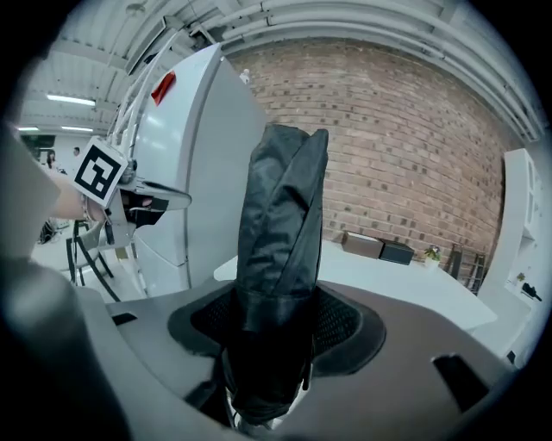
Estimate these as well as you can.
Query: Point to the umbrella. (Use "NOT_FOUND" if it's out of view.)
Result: column 281, row 251
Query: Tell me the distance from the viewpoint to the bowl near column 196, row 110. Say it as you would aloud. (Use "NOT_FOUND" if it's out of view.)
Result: NOT_FOUND
